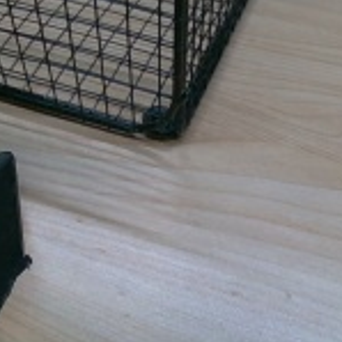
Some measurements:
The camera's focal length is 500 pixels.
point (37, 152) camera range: 9.0 inches
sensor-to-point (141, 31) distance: 10.9 inches
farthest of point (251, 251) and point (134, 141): Point (134, 141)
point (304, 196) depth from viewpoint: 8.5 inches
